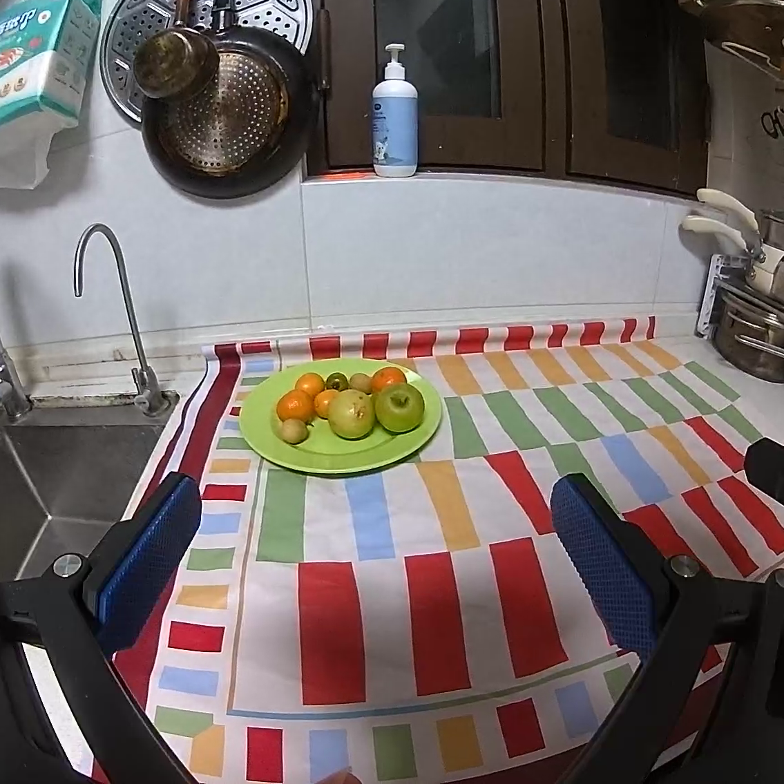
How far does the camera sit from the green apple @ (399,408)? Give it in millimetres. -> I'd say 412mm.
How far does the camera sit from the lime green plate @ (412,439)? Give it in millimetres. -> I'd say 413mm.
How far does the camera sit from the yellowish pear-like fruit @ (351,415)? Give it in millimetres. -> I'd say 414mm.
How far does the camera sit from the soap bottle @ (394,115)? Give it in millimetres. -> I'd say 486mm.
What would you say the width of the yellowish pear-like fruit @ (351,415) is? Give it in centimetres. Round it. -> Best guess: 5cm.
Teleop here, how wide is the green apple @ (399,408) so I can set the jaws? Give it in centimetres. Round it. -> The green apple @ (399,408): about 5cm.
